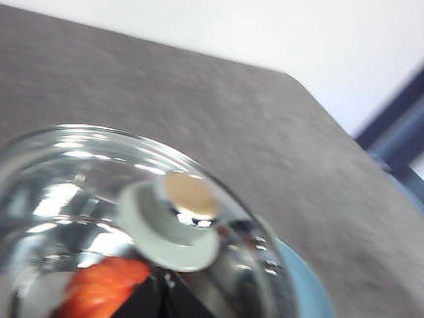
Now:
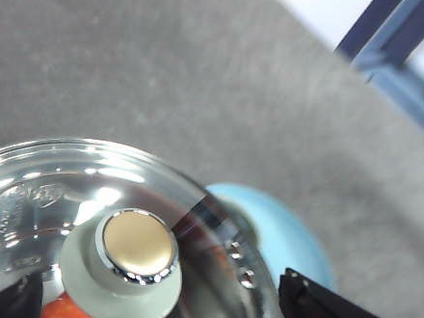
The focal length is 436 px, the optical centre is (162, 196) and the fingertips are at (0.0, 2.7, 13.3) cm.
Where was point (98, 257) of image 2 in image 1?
[158, 203]
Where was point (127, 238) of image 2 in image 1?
[182, 192]
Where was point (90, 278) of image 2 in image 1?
[144, 225]
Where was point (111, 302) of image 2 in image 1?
[162, 245]
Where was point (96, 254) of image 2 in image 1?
[156, 200]
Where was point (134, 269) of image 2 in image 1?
[188, 213]
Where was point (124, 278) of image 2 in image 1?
[179, 219]
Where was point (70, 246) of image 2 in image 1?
[128, 201]
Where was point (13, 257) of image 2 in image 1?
[58, 237]
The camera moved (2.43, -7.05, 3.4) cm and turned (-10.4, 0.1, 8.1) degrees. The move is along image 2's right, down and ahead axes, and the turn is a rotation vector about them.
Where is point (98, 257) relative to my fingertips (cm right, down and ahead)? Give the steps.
In image 1: (158, 203)
Lens distortion: small
Corrected for the turn = (158, 203) rotated by (10.4, -0.1, -8.1) degrees = (153, 124)
Shift in y = 124 − 257 = -133 px
Pixels from centre = 124 − 196 = -72 px
Depth = (focal length × move down − pixels from centre × move ahead) / shift = (436 × (-7.05) − (-72) × 3.4) / (-133) = (-3073.8 − (-244.8)) / (-133) = -2829 / (-133) = 21.3 cm
Right of the camera = (x − centre x) × depth / focal length = (98 − 162) × 21.3 / 436 = -3.1 cm
Down from the camera = (y − centre y) × depth / focal length = (257 − 196) × 21.3 / 436 = 3.0 cm
Offset = (right, down, depth) − fingertips = (-3.1, 3.0, 21.3) − (0.0, 2.7, 13.3) = (-3.1, 0.3, 8.0) cm
Between the fingers? no
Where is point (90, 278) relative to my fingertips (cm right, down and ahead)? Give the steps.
In image 1: (144, 225)
Lens distortion: small
Corrected for the turn = (144, 225) rotated by (10.4, -0.1, -8.1) degrees = (142, 148)
Shift in y = 148 − 278 = -130 px
Pixels from centre = 148 − 196 = -48 px
Depth = (focal length × move down − pixels from centre × move ahead) / shift = (436 × (-7.05) − (-48) × 3.4) / (-130) = (-3073.8 − (-163.2)) / (-130) = -2910.6 / (-130) = 22.4 cm
Right of the camera = (x − centre x) × depth / focal length = (90 − 162) × 22.4 / 436 = -3.7 cm
Down from the camera = (y − centre y) × depth / focal length = (278 − 196) × 22.4 / 436 = 4.2 cm
Offset = (right, down, depth) − fingertips = (-3.7, 4.2, 22.4) − (0.0, 2.7, 13.3) = (-3.7, 1.5, 9.1) cm
Between the fingers? no
